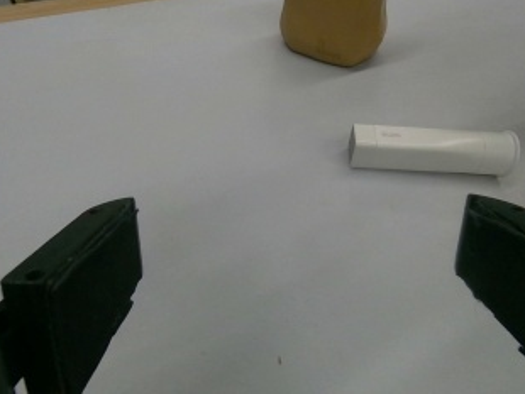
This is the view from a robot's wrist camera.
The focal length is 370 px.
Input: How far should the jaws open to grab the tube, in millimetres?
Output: about 24 mm
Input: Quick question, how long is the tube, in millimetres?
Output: about 92 mm
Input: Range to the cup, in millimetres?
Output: about 264 mm
